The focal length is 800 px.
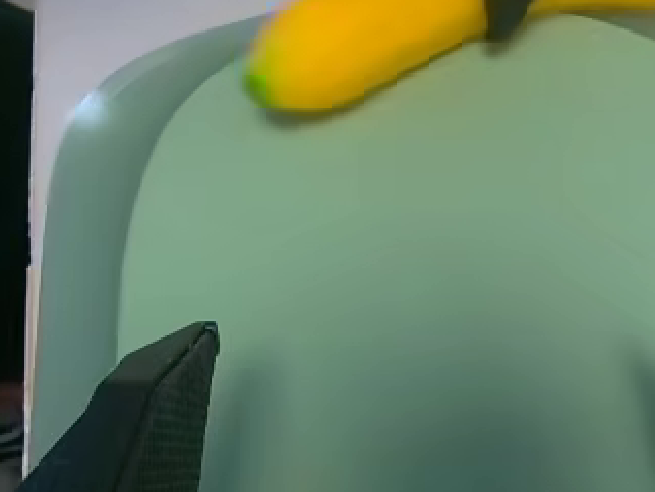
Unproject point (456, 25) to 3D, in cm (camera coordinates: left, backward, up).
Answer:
(-3.7, -23.0, 6.3)

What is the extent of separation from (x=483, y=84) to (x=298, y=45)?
5.4 centimetres

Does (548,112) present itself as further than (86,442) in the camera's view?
Yes

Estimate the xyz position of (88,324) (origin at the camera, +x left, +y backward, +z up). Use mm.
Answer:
(51, -175, -17)

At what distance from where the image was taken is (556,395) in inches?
5.99

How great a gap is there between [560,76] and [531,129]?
0.087 ft

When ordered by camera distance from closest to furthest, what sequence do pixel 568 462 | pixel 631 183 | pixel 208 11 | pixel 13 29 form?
pixel 568 462, pixel 631 183, pixel 208 11, pixel 13 29

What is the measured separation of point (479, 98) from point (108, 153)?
0.102m

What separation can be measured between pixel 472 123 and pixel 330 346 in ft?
0.275

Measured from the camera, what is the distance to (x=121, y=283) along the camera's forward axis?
18.2 cm

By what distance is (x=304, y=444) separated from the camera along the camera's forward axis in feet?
0.490

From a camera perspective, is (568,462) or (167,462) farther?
(568,462)

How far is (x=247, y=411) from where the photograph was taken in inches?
6.14

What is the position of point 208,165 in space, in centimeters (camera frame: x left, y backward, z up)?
(3.0, -21.2, 2.0)

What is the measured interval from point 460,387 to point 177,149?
0.105 metres

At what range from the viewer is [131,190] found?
0.682 ft

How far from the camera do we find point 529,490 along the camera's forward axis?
13.8cm

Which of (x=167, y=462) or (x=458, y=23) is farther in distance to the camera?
(x=458, y=23)

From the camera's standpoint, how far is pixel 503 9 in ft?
0.757

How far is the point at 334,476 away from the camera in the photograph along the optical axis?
0.144 meters

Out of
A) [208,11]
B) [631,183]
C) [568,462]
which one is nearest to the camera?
[568,462]

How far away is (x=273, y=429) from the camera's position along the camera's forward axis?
5.99 inches

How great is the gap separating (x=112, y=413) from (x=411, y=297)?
89mm
